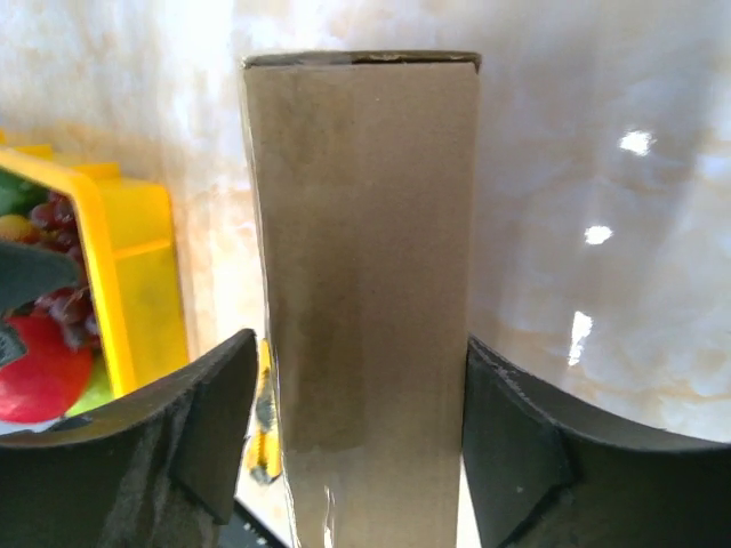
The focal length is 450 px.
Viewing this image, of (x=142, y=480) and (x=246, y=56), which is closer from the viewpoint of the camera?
(x=142, y=480)

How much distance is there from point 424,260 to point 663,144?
3.37 inches

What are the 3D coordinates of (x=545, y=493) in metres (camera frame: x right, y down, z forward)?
(0.029, 0.034, 0.070)

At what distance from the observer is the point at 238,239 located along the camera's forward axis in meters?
0.277

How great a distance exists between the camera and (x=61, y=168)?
10.89 inches

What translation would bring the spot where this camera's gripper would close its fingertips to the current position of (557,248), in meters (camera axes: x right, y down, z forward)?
(0.072, -0.031, 0.010)

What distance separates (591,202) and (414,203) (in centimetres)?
7.9

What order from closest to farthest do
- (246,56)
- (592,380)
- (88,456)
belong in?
1. (88,456)
2. (592,380)
3. (246,56)

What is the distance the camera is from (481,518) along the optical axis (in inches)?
4.25

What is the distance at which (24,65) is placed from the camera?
41.0 cm

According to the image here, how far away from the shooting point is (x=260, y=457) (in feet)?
1.037

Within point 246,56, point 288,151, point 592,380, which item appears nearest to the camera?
point 288,151

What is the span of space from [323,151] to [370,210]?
1.7 cm

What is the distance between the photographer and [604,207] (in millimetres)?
146

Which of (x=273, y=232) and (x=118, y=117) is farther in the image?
(x=118, y=117)

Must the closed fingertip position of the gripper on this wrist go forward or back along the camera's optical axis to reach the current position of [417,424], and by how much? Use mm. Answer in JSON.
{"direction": "back", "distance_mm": 27}

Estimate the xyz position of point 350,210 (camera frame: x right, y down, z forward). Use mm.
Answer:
(-3, -15, 102)

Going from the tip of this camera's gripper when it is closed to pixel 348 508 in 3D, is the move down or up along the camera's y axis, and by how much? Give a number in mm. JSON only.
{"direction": "down", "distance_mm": 48}

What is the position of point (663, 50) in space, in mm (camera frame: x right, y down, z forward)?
(84, -64, 125)

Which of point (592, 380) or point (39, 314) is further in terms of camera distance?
point (39, 314)

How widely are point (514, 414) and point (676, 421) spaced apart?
0.341 ft

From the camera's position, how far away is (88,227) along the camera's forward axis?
0.857 feet

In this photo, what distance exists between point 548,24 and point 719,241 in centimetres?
8.4

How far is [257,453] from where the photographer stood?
0.320 meters

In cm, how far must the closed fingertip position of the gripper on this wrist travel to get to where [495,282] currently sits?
6.5

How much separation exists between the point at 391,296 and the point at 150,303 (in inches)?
10.30

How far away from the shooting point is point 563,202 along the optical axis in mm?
153
